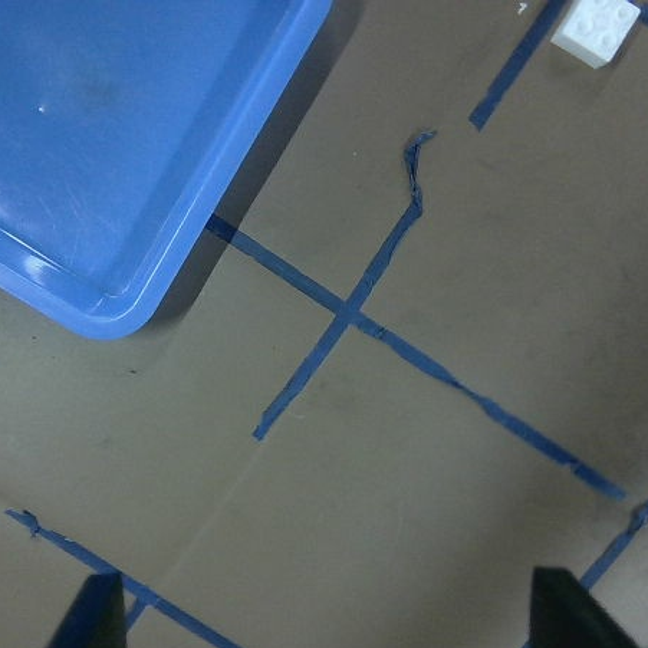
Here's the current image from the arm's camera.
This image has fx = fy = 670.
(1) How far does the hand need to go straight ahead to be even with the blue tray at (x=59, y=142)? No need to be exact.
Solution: Approximately 11in.
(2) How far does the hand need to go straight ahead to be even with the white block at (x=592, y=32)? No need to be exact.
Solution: Approximately 9in.
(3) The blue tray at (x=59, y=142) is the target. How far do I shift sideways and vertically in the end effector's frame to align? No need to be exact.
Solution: Shift 6in to the left and 6in up.
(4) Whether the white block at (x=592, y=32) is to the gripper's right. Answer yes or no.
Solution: Yes
